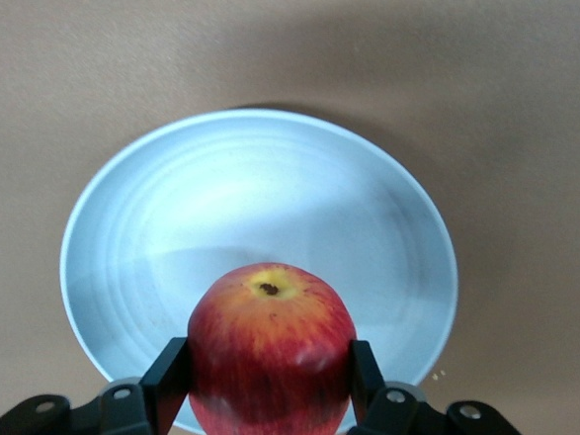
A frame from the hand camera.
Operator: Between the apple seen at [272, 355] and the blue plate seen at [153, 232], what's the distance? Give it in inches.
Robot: Approximately 4.3 inches.
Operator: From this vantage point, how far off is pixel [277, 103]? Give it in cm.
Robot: Approximately 18.3 centimeters.
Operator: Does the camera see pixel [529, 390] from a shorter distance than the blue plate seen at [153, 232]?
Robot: No.
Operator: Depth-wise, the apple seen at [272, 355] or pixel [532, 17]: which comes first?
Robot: The apple seen at [272, 355].
